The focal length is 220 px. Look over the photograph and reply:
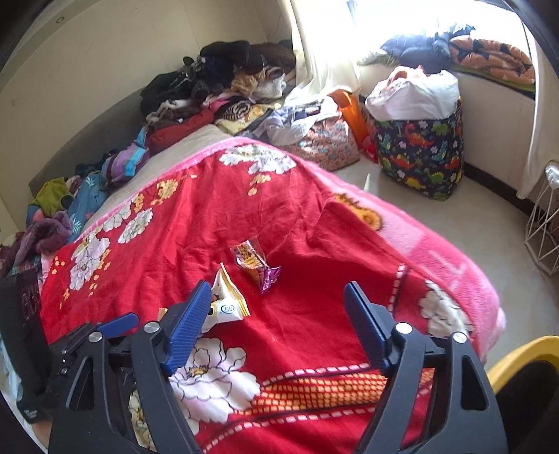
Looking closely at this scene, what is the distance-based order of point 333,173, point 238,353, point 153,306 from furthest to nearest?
point 333,173 → point 153,306 → point 238,353

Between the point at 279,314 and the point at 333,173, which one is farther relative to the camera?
the point at 333,173

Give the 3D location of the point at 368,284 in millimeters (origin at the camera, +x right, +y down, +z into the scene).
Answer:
(84, 51, 183)

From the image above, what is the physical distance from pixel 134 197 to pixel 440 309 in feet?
2.174

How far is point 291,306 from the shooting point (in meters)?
0.206

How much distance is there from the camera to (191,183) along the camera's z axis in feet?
1.597

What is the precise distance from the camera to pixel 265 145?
59.8cm

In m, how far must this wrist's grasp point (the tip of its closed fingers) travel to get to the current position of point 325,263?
0.088

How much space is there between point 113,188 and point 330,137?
1.319 m

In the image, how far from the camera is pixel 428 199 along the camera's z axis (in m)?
0.913

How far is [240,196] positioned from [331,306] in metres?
0.239

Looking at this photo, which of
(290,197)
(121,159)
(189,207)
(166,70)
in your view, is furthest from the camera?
(166,70)

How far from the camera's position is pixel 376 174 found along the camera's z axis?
3.855 ft

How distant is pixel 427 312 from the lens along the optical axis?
5.83 inches

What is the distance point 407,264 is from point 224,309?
17.9cm

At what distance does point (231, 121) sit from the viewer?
1397mm

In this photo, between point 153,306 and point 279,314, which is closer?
point 279,314

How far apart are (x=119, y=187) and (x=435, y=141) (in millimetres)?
1599

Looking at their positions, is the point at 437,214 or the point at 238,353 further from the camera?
the point at 437,214

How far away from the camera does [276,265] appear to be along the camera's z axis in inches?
9.22

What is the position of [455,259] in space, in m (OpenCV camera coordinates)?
(0.208, 0.035, 0.185)

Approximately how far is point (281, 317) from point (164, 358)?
14.9 cm

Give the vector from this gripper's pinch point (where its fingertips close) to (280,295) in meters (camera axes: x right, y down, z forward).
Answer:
(0.002, 0.032, 0.087)

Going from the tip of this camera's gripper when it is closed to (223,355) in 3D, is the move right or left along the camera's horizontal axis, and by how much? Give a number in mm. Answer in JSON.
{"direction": "left", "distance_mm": 55}

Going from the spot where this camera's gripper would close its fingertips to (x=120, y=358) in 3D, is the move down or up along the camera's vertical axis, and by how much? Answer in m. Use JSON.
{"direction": "down", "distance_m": 0.017}

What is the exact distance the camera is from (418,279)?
16.2cm

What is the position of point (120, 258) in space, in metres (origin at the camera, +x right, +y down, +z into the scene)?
(-0.319, 0.060, 0.346)
